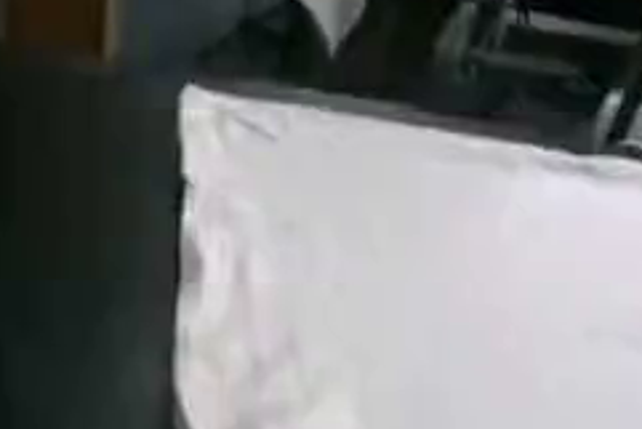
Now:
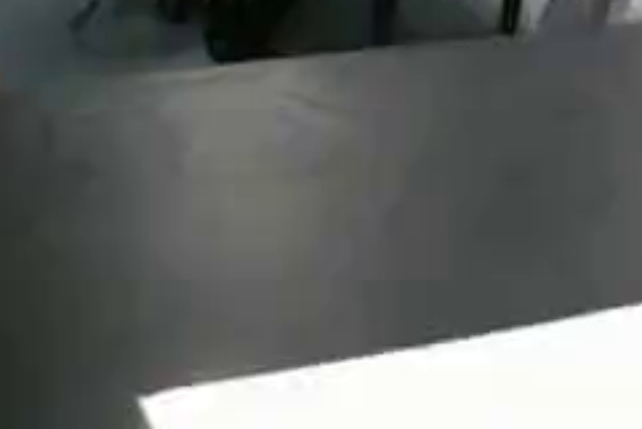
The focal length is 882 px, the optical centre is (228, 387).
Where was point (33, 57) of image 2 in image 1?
[153, 73]
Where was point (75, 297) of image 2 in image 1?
[156, 233]
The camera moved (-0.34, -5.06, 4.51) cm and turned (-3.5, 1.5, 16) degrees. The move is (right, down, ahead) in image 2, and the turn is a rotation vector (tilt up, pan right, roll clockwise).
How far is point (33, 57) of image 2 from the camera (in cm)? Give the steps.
In image 1: (153, 73)
Lens distortion: small
Corrected for the turn = (153, 73) rotated by (3.5, -1.5, -16) degrees = (34, 48)
Shift in y = 48 - 57 = -9 px, too small to triangulate
Estimated depth ≈ 306.2 cm
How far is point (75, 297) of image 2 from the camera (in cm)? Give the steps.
In image 1: (156, 233)
Lens distortion: small
Corrected for the turn = (156, 233) rotated by (3.5, -1.5, -16) degrees = (84, 207)
Shift in y = 207 - 297 = -90 px
Pixels from centre = 207 - 387 = -180 px
Depth = (focal length * move down - pixels from centre * move ahead) / shift = (882 * (-5.06) - (-180) * 4.51) / (-90) = (-4462.92 - (-811.8)) / (-90) = -3651.12 / (-90) = 40.6 cm
